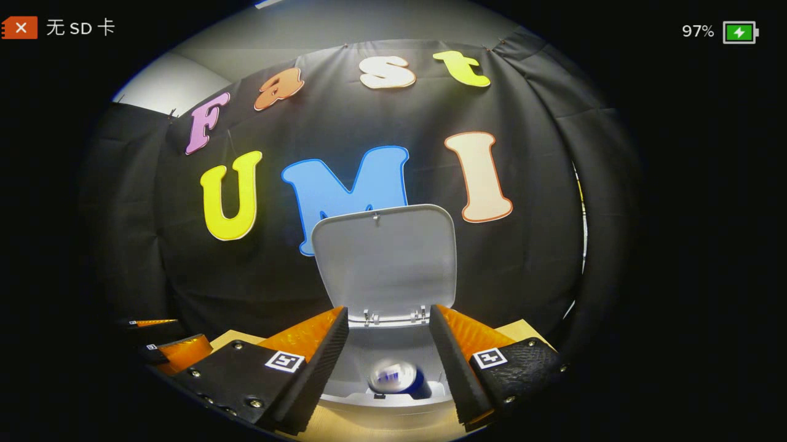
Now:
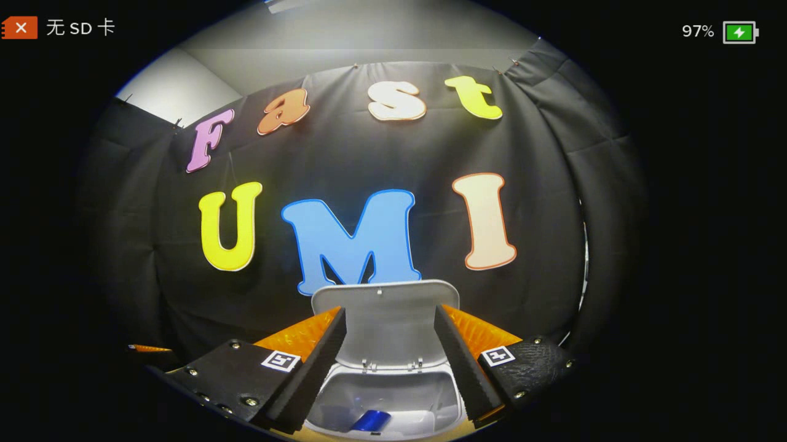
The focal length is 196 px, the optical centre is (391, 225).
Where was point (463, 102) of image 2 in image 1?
[452, 72]
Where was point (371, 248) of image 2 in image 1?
[369, 202]
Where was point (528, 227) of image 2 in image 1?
[522, 183]
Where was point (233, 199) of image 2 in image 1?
[234, 170]
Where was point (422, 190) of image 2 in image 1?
[415, 147]
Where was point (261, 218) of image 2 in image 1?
[261, 183]
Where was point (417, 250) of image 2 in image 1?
[414, 201]
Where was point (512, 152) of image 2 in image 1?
[502, 116]
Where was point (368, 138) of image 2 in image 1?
[362, 104]
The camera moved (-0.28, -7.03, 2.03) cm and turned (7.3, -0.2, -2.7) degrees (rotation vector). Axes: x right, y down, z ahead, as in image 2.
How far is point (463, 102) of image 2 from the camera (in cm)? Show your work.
Match in image 1: (452, 72)
Lens distortion: too large to triangulate
Estimated depth ≈ 53.0 cm
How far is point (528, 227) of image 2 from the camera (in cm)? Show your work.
Match in image 1: (522, 183)
Lens distortion: too large to triangulate
Estimated depth ≈ 48.3 cm
